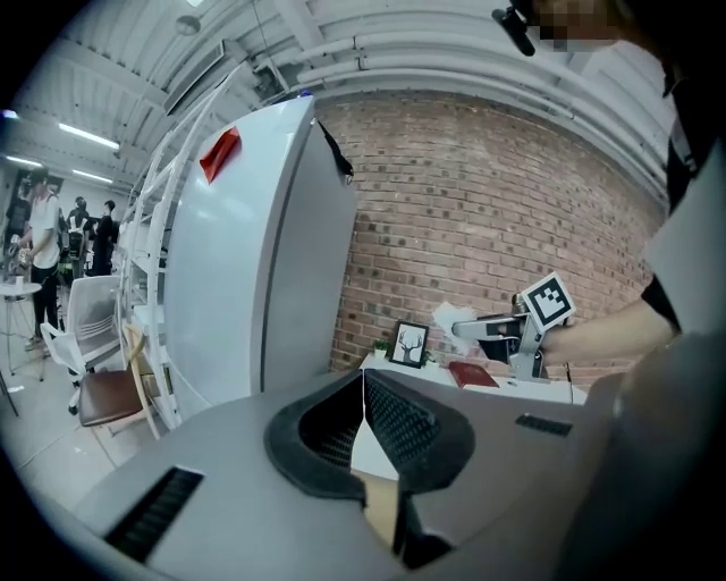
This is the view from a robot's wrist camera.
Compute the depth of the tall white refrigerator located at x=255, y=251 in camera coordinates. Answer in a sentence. The camera sees the tall white refrigerator located at x=255, y=251 at a depth of 29.4 cm.
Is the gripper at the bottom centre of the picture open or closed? Closed, or very nearly so.
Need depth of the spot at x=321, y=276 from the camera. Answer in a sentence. The spot at x=321, y=276 sits 58.9 cm from the camera.
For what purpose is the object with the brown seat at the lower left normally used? It is normally used for sitting on.
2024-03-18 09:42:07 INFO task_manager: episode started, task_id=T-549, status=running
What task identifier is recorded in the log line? The task identifier recorded in the log line is T-549.
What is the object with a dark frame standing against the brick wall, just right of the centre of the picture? It is a framed picture of an antlered deer's head.
